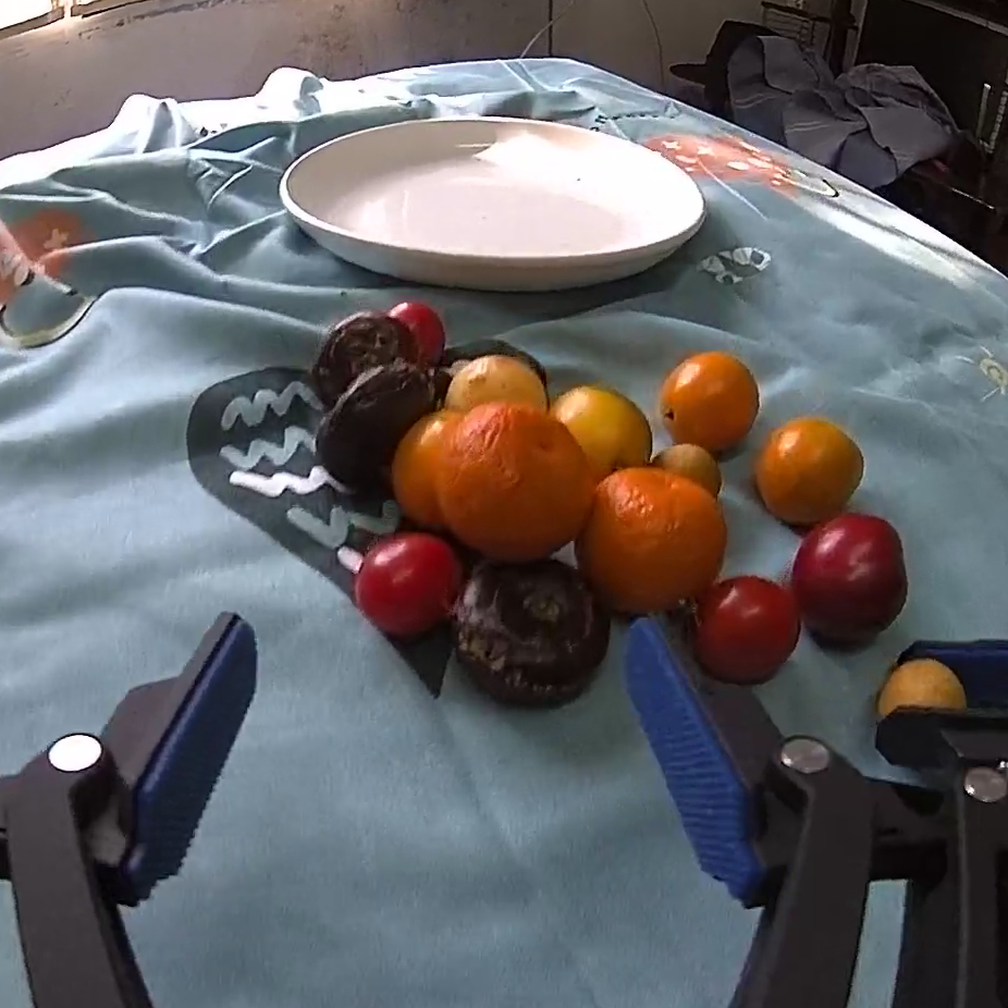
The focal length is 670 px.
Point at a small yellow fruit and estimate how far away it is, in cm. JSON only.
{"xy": [490, 379], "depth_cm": 23.1}
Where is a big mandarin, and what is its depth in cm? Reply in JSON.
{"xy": [514, 477], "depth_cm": 17.0}
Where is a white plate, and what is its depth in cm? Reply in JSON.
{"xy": [483, 201], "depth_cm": 41.6}
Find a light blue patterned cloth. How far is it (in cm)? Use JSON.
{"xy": [441, 934], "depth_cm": 12.5}
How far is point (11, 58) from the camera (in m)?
0.823
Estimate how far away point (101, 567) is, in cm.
20.5
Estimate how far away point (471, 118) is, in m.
0.479
